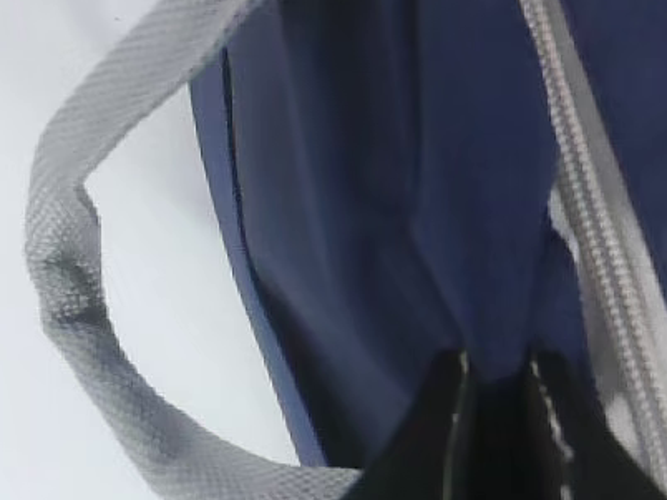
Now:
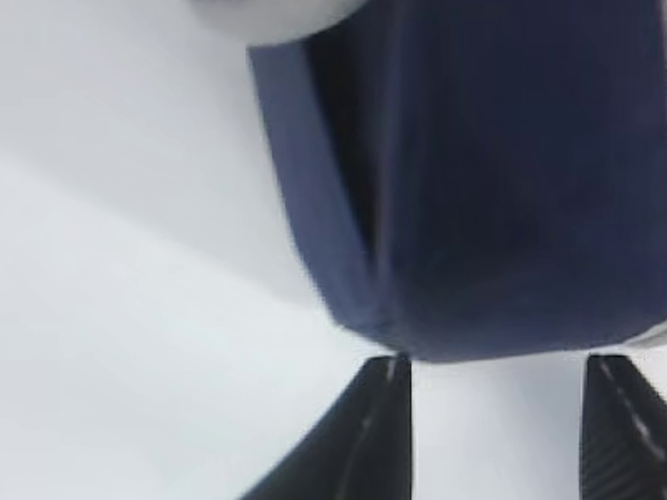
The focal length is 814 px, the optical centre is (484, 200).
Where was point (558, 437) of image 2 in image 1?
hidden
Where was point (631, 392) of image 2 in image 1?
on the gripper
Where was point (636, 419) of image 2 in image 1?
on the gripper
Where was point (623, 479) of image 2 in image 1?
on the gripper
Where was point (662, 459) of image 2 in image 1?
on the gripper
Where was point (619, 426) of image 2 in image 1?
on the gripper
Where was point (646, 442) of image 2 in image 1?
on the gripper
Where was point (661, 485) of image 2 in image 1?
on the gripper
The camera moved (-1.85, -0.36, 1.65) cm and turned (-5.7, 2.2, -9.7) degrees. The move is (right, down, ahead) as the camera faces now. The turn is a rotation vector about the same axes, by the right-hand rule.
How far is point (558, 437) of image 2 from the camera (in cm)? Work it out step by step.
Same point in image 1: hidden, so can't triangulate
Estimated depth ≈ 32.3 cm
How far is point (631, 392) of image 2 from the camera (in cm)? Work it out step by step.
Same point in image 1: it moves with the camera, so can't triangulate
Estimated depth ≈ 10.3 cm
